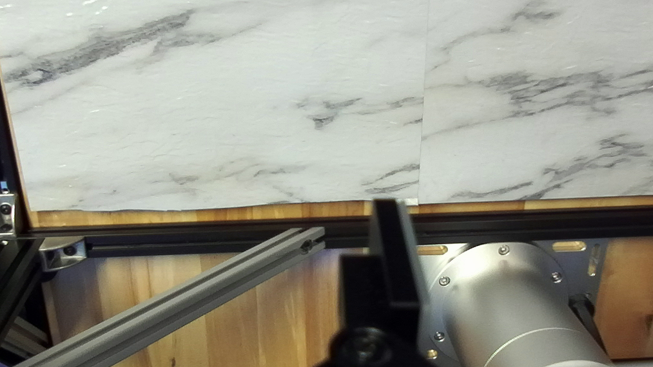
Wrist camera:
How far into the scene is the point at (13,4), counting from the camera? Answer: 18.4 in
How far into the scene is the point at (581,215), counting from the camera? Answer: 22.3 in
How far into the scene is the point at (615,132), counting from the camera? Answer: 21.5 in
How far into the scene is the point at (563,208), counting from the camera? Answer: 22.3 in
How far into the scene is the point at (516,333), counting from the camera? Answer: 18.3 in
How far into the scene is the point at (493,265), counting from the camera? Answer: 21.4 in
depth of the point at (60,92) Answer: 19.4 in
